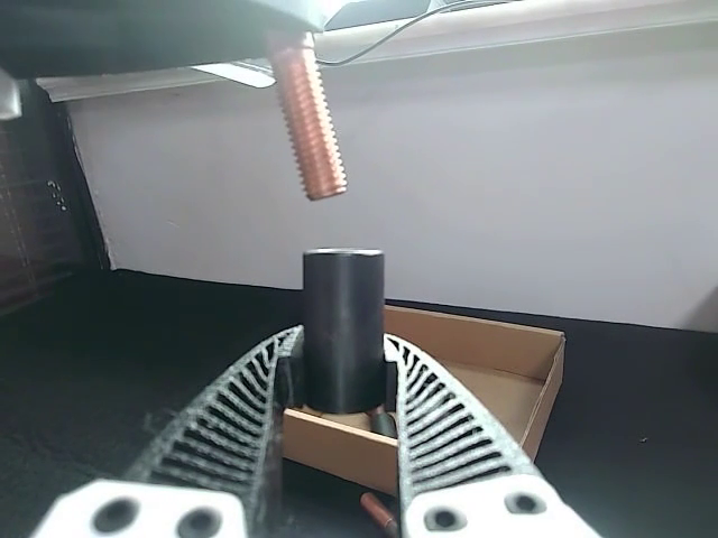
Of the sleeve at pixel <343, 324> and the surface at <518, 472>, the one sitting further away is the sleeve at pixel <343, 324>.
The real-world distance between the sleeve at pixel <343, 324> and the surface at <168, 40> is approximately 7.0 centimeters.
Ranking the surface at <396, 66> and the surface at <196, 228> by depth, the farther comes out as the surface at <196, 228>.
